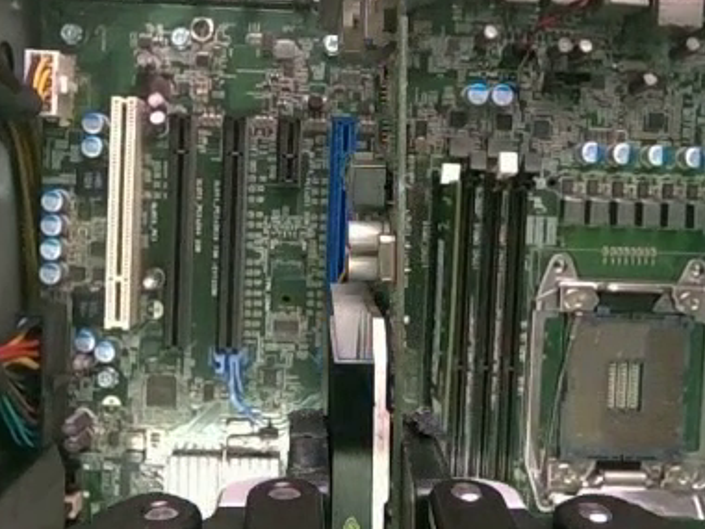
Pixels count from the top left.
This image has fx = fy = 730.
Relative to the camera, is the spot at pixel x=503, y=43 farther off than the gpu at pixel x=362, y=496?
=> Yes
Find the depth of the spot at pixel x=38, y=162. No need to be exact. Tell me briefly.
=> 27 centimetres from the camera.
Depth reading at the processor socket at pixel x=618, y=394? No need to be exact. Tell me briefly.
=> 30 centimetres from the camera.
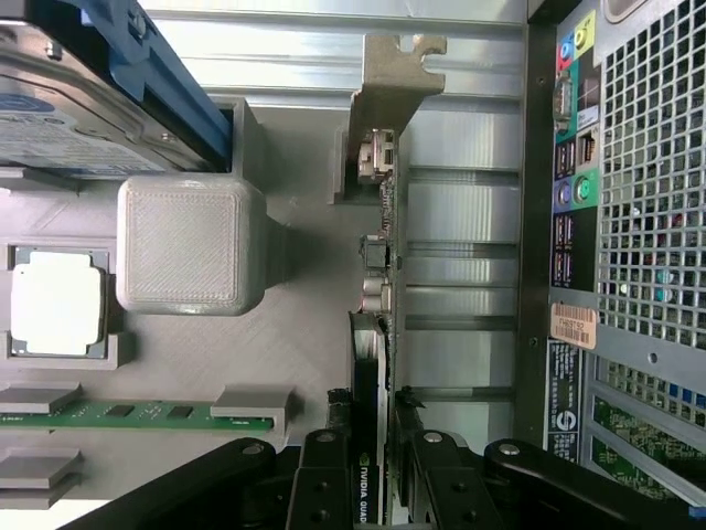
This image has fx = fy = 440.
Relative to the camera, is the memory stick at pixel x=132, y=413 farther off than the spot at pixel x=146, y=69?
=> Yes
Find the depth of the gpu at pixel x=373, y=364. No need to be exact. Tell me briefly.
=> 14 centimetres from the camera.
Depth reading at the spot at pixel x=54, y=508? No need to be exact. Tell me briefly.
=> 23 centimetres from the camera.
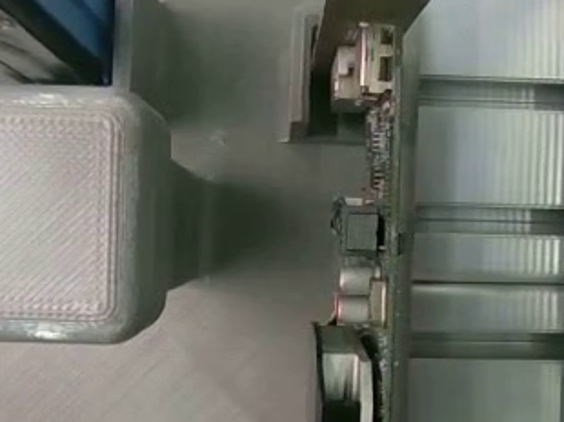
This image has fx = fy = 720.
Relative to the camera, is the gpu at pixel x=350, y=353 farther off than the spot at pixel x=330, y=311?
=> No
Find the depth of the spot at pixel x=175, y=304. No need to be exact. Tell me briefly.
=> 22 centimetres from the camera.
Depth reading at the spot at pixel x=444, y=406? No need to be exact. Tell me briefly.
=> 22 centimetres from the camera.
